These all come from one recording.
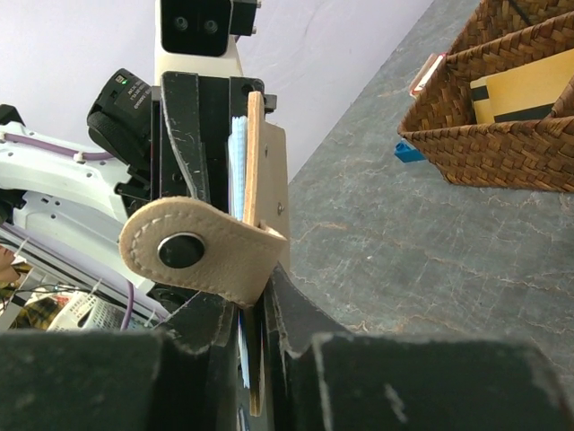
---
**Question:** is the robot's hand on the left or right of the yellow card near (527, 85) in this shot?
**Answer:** Left

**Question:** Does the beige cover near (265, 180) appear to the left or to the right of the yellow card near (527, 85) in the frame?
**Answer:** Left

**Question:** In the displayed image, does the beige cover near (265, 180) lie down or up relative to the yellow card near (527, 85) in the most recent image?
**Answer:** Down

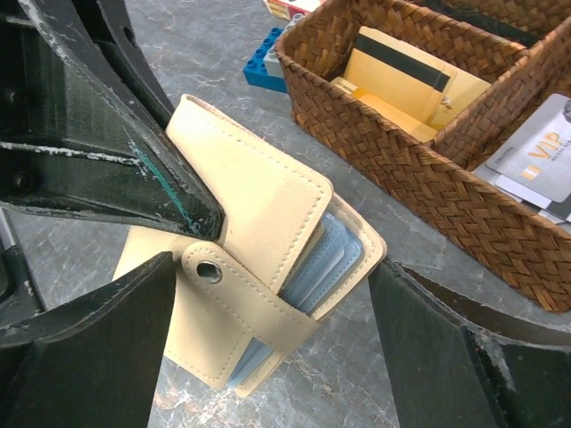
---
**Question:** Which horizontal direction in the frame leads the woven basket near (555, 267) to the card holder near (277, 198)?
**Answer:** Left

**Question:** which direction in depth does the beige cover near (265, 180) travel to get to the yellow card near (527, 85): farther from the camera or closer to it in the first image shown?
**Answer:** Farther

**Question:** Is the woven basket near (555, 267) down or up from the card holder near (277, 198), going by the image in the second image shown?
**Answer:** Down

